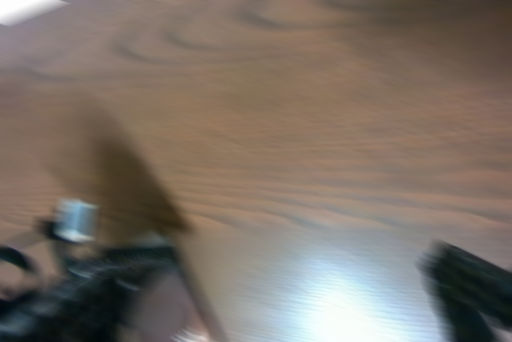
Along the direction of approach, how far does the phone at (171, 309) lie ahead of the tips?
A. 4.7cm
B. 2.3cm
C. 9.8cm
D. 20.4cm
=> D. 20.4cm
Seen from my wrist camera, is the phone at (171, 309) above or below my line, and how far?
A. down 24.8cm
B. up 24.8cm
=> A. down 24.8cm
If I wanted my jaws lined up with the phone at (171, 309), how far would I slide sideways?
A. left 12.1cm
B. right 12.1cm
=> A. left 12.1cm
